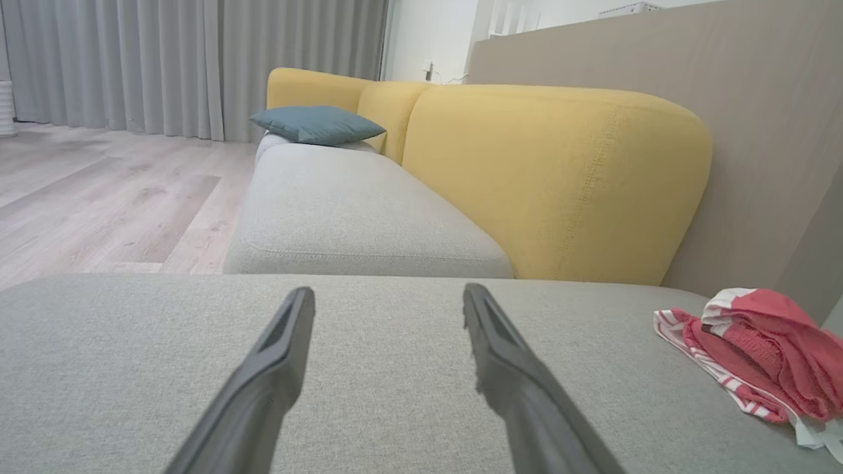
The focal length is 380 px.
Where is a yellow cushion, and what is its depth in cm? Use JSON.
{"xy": [570, 165], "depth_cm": 69.7}
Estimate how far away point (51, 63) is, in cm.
296.8
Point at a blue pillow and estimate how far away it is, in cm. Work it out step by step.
Pixel: (309, 125)
Opposite edges: (260, 126), (378, 126)
Apparent span = 378 - 260 = 118 px
Actual span ≈ 56.5 cm
Distance from the camera = focal length · actual span / apparent span = 380 · 56.5 / 118 = 181.9 cm
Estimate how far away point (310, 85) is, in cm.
271.6
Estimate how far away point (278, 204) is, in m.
0.794
